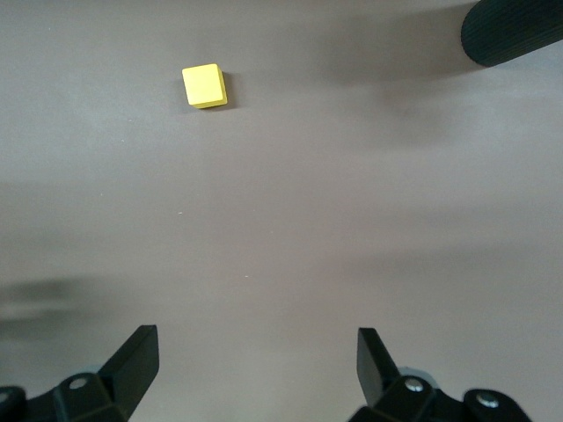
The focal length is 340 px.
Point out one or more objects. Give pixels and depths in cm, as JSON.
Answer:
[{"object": "block", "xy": [203, 85], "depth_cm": 47.2}]

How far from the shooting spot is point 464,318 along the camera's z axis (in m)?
0.591

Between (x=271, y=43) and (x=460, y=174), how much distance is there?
0.360 meters

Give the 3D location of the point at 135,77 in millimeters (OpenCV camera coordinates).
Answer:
(-229, -207, 520)

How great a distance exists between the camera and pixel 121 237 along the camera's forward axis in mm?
569

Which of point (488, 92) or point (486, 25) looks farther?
point (488, 92)

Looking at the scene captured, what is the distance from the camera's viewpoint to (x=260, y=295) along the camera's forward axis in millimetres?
587

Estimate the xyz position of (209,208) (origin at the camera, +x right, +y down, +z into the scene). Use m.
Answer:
(-0.121, -0.006, 0.558)

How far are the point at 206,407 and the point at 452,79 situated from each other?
70.7cm

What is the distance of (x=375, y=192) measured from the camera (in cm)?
55.0

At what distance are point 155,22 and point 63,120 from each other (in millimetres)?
211

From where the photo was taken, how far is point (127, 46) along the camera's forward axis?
512 millimetres

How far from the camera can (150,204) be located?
558 millimetres

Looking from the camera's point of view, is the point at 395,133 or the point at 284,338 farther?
the point at 284,338

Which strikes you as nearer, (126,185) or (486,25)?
(486,25)

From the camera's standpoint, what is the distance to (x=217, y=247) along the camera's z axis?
0.571 m

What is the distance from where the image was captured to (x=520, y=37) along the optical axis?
399mm

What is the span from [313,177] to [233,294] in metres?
0.243
